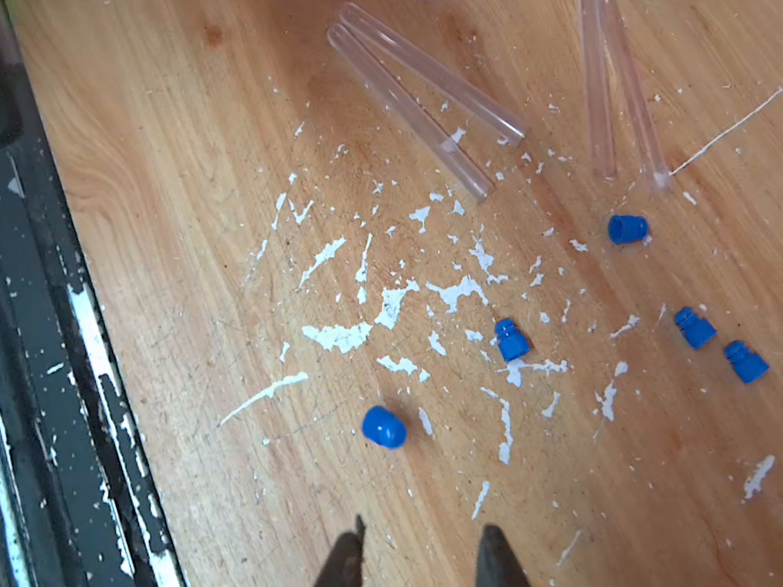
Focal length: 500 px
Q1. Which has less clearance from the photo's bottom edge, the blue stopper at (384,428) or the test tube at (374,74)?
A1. the blue stopper

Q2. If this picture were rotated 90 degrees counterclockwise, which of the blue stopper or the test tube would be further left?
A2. the test tube

